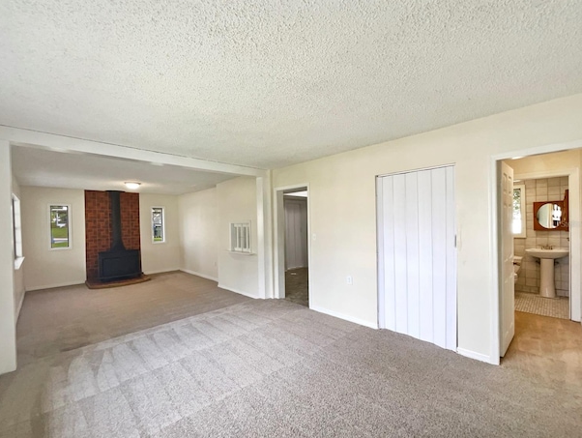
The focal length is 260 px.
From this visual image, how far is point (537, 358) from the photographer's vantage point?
2.56 m

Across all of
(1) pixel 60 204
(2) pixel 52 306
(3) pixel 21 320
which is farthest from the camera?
(1) pixel 60 204

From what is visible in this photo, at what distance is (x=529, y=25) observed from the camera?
134 centimetres

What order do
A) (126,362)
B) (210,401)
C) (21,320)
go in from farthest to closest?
1. (21,320)
2. (126,362)
3. (210,401)

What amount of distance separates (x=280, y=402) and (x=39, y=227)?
7.24m

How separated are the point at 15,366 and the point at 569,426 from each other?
463 centimetres

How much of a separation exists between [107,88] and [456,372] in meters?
3.69

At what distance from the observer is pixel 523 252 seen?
15.9 feet

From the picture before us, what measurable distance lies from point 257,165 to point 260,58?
3.00m

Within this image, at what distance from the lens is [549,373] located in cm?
229

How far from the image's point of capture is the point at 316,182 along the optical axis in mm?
4150

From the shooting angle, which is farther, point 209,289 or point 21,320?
point 209,289

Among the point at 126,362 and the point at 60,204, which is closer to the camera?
the point at 126,362

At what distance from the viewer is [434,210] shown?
9.75 feet

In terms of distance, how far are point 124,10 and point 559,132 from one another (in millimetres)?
3143

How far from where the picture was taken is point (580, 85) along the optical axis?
6.46ft

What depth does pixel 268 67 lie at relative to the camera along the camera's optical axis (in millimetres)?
1652

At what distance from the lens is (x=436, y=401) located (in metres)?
1.97

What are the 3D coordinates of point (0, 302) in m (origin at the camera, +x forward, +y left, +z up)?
(2.41, 2.75, -0.79)

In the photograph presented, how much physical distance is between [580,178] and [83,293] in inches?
346

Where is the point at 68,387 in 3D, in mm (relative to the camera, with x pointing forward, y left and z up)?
(2216, 1948, -1472)

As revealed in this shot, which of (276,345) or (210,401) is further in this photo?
(276,345)

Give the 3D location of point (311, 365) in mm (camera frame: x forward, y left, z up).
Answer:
(2491, -202, -1428)
